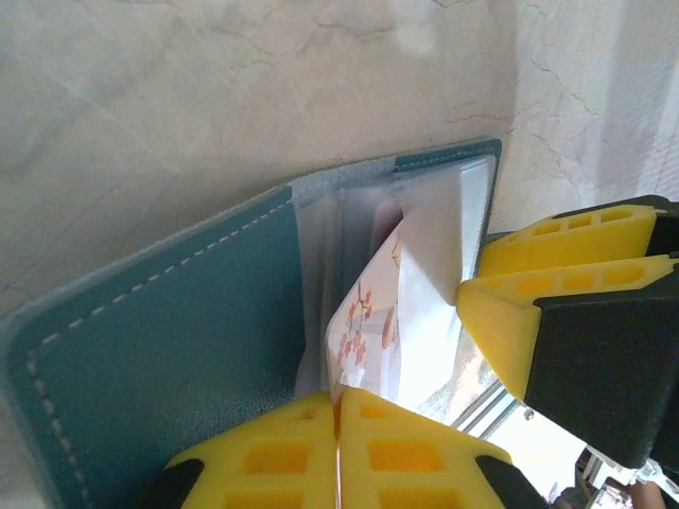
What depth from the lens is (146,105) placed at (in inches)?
2.76

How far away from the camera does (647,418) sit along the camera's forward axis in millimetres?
109

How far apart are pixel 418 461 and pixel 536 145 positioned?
6.14 inches

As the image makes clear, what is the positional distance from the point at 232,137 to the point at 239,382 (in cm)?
5.5

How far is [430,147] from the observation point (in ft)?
0.42

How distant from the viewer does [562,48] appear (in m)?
0.16

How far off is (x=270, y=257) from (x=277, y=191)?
0.01 metres

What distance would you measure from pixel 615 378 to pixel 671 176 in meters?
0.43

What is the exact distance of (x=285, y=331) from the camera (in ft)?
0.34

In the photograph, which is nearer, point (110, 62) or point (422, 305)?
point (110, 62)

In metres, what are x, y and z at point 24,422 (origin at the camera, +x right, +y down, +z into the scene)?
(-0.048, 0.026, 0.065)

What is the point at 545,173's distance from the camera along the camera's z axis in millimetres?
199

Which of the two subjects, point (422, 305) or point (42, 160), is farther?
point (422, 305)

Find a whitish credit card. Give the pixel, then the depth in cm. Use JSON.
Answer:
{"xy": [377, 317], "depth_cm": 11.1}

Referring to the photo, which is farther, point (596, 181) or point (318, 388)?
point (596, 181)

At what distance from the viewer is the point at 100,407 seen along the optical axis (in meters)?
0.07

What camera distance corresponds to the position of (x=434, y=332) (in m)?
0.15

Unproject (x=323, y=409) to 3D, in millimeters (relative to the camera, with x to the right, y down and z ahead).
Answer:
(-2, 29, 79)
